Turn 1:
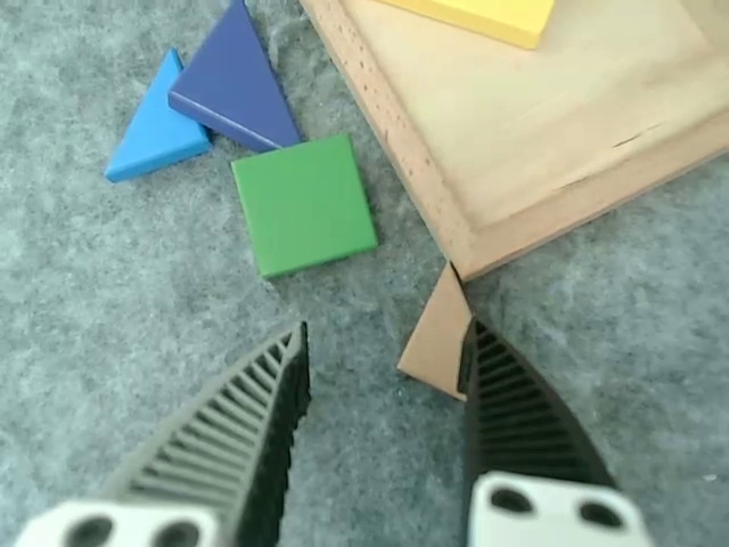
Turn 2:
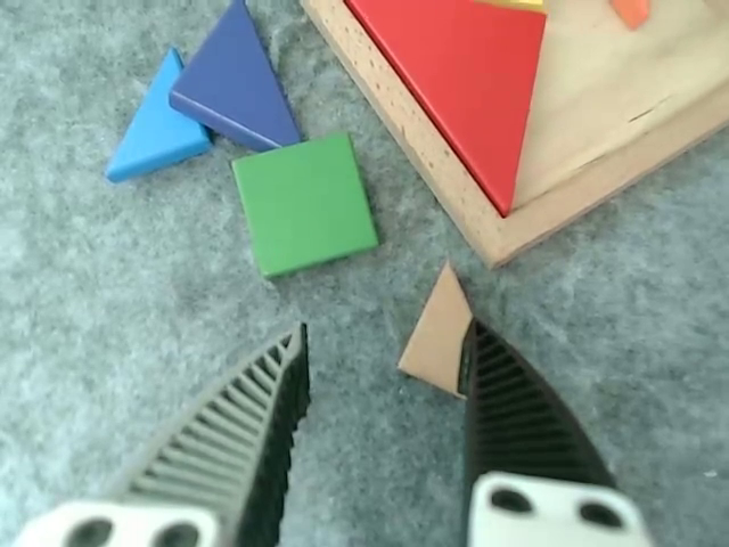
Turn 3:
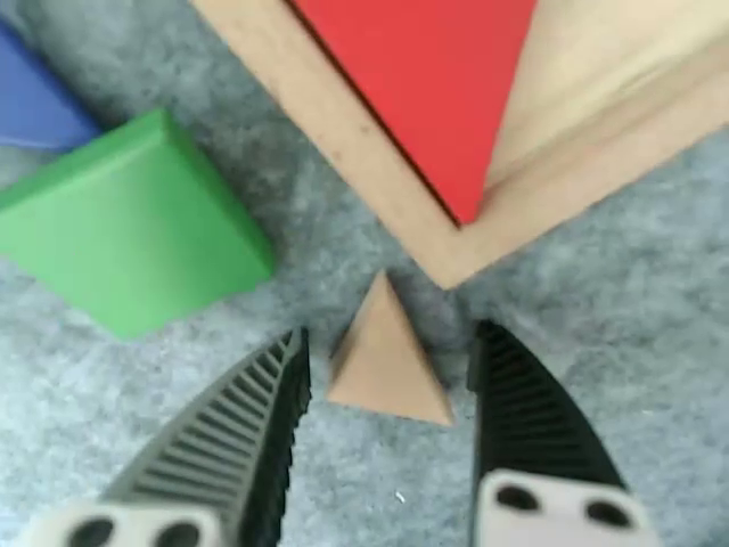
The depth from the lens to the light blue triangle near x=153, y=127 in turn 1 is 0.15 metres.
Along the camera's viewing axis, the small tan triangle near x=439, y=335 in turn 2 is 0.13 metres out.
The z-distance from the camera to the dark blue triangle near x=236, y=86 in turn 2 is 0.15 metres.
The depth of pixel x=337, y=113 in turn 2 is 0.16 metres.
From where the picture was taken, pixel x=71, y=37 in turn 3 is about 0.08 metres away.
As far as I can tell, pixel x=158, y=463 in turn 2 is 0.09 metres from the camera.
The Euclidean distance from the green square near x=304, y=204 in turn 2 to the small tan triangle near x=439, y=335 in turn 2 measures 0.05 metres.
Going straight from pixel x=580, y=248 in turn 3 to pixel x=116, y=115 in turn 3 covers 0.09 metres.
